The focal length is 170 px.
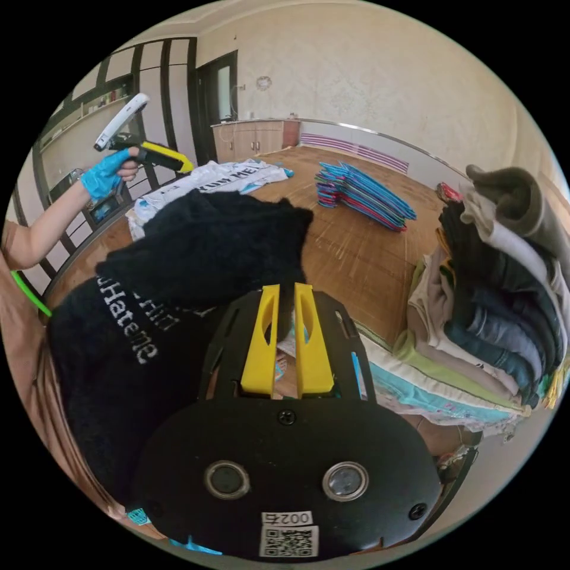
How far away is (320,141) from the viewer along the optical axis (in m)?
1.758

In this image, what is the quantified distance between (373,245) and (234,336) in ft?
1.860

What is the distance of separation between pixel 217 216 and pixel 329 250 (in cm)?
35.9

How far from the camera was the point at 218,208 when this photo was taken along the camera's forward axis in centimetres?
51.7

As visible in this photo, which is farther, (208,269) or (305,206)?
(305,206)

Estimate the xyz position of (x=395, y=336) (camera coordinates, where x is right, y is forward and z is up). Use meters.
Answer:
(0.256, 0.327, -0.115)

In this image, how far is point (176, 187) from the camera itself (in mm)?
763

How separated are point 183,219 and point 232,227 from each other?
23.5cm

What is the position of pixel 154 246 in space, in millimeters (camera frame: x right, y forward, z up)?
(-368, 368, 112)

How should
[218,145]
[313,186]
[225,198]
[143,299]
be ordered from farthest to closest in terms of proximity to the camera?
[218,145]
[313,186]
[225,198]
[143,299]

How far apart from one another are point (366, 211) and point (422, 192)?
132.6 centimetres

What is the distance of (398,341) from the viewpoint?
31.0 cm

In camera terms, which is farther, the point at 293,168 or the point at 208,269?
the point at 293,168

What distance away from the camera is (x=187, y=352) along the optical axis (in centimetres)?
21.8

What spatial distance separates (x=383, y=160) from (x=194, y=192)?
2.259 metres

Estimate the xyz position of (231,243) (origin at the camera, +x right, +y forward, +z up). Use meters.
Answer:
(-0.126, 0.365, 0.100)

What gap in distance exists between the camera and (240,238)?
378mm

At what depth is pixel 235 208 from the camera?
0.536 metres

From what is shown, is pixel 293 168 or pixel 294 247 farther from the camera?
pixel 293 168

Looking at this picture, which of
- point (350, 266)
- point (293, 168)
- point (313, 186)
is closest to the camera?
point (350, 266)

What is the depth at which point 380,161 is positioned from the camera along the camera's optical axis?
156.0cm

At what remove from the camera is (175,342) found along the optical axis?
22.2 cm

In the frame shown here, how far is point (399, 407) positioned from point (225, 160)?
11.073 feet
